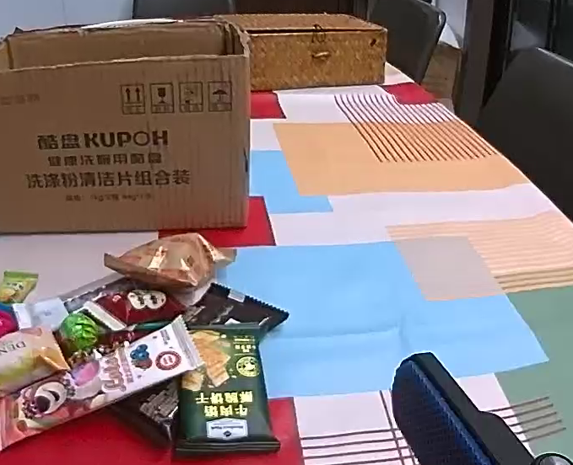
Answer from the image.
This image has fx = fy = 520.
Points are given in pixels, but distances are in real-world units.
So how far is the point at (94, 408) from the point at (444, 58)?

approximately 219.0 cm

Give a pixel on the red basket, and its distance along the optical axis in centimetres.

The camera can't see the red basket from here.

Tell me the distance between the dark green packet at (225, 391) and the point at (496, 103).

approximately 67.6 cm

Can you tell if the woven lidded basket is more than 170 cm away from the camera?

no

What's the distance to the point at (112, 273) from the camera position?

approximately 37.7 cm

